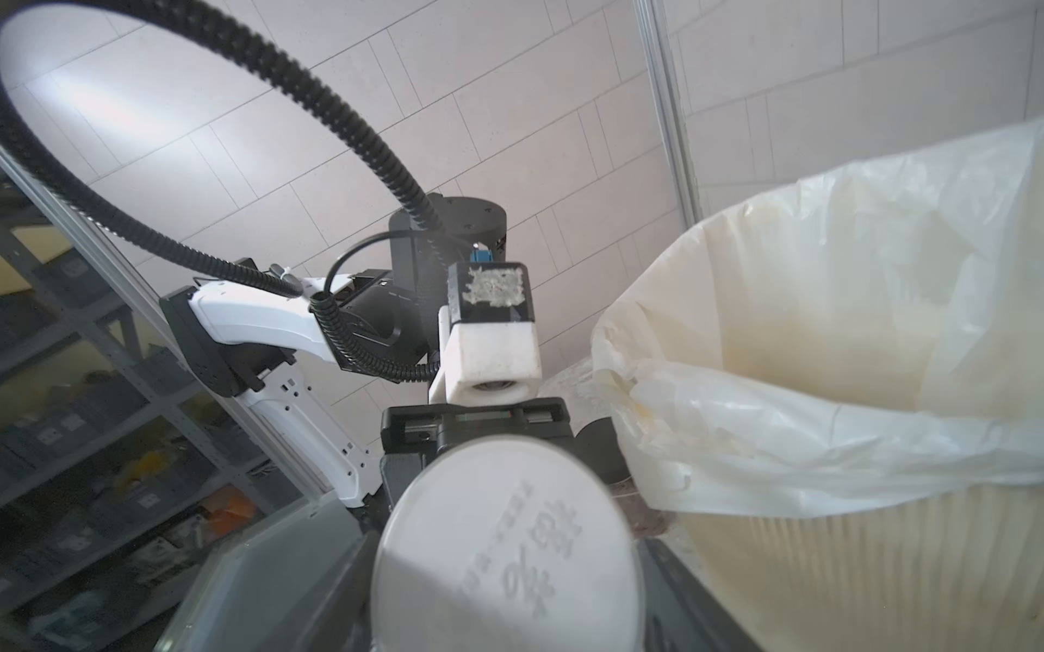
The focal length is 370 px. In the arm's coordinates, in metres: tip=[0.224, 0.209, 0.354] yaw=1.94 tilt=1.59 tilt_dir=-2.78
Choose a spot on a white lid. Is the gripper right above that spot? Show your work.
White lid: pixel (504, 541)
Going straight down, the gripper lands at: (508, 554)
Offset right in the image ≈ 0.005 m
Offset up in the image ≈ -0.008 m (as if seen from straight overhead; perspective puts the point's pixel above the landing spot)
Image right, in the arm's axes = (cos(yaw), sin(yaw)) = (cos(1.94), sin(1.94)) = (-0.361, 0.933)
Image up, in the arm's axes = (-sin(yaw), cos(yaw)) = (-0.933, -0.361)
Move = offset right × image right + offset up × image up = 0.005 × (-0.361, 0.933) + (-0.008) × (-0.933, -0.361) = (0.006, 0.008) m
Target = tip + move = (0.224, 0.209) + (0.006, 0.008) = (0.230, 0.217) m
Distance to move = √(0.006² + 0.008²) = 0.010 m
Lined up (within 0.02 m)? 0.010 < 0.02, so yes
